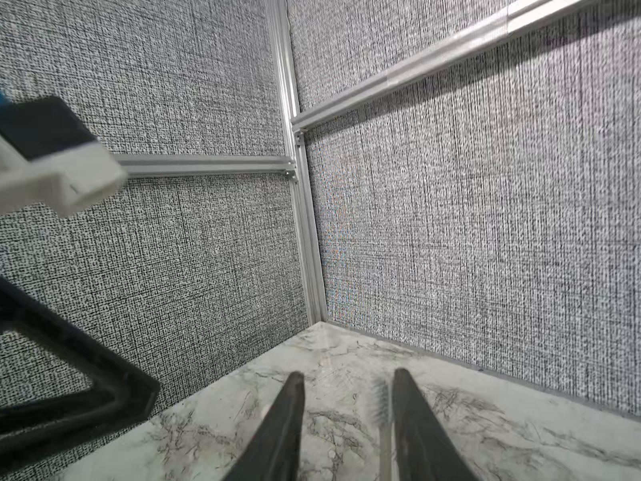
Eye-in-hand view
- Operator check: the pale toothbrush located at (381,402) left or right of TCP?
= right
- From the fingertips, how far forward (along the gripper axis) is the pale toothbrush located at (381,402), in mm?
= 200
